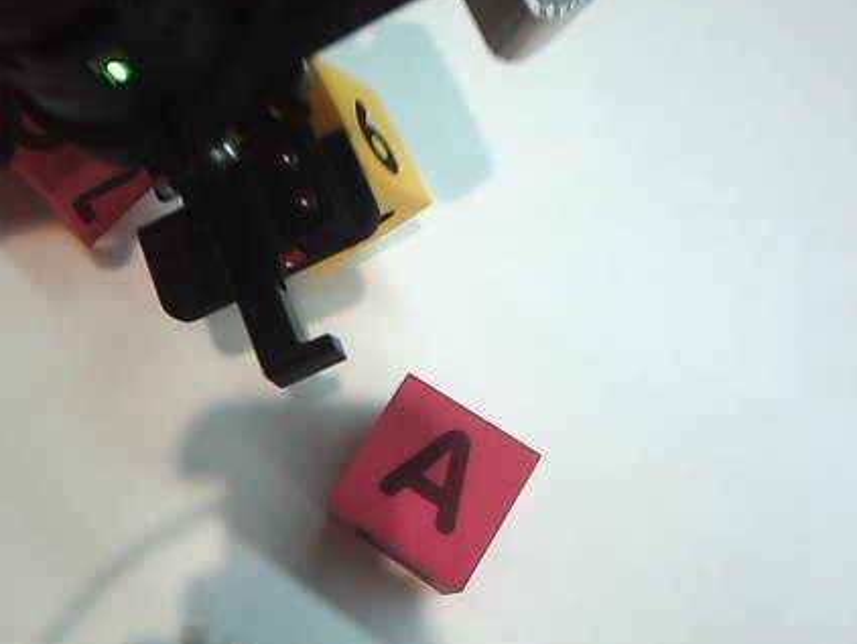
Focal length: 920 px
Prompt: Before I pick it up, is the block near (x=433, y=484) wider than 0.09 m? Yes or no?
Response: no

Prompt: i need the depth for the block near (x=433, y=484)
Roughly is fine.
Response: around 0.29 m

